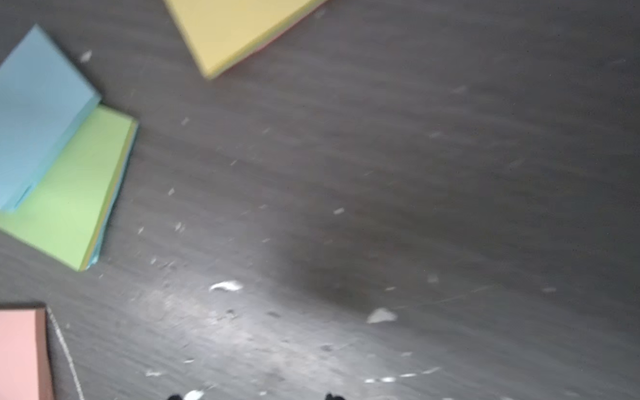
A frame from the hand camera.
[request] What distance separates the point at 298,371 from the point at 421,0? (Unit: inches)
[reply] approx 6.4 inches
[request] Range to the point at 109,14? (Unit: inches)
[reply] Around 6.0 inches.
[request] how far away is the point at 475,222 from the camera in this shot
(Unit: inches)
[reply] That's 6.0 inches.
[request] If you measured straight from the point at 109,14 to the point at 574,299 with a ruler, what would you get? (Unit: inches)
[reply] Estimated: 9.5 inches.
